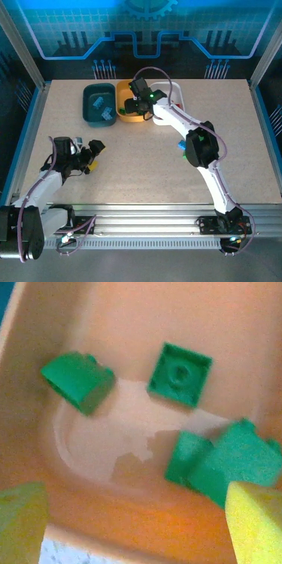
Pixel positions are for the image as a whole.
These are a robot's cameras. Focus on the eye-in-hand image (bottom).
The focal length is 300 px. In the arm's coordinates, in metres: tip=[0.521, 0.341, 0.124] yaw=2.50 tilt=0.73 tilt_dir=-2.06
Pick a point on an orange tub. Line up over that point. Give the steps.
Orange tub: at (10, 354)
Spot straight below the gripper: (155, 481)
Offset right in the image ≈ -0.070 m
Offset up in the image ≈ 0.066 m
Image right, in the arm's axes = (cos(yaw), sin(yaw)) = (cos(2.50), sin(2.50)) = (-0.801, 0.598)
Image up, in the arm's axes = (-sin(yaw), cos(yaw)) = (-0.598, -0.801)
Move = offset right × image right + offset up × image up = -0.070 × (-0.801, 0.598) + 0.066 × (-0.598, -0.801) = (0.017, -0.095) m
New position = tip + move = (0.521, 0.341) + (0.017, -0.095) = (0.538, 0.246) m
Distance to move = √(0.017² + (-0.095)²) = 0.097 m
Lined up before the move (within 0.02 m)? 0.097 ≥ 0.02, so no
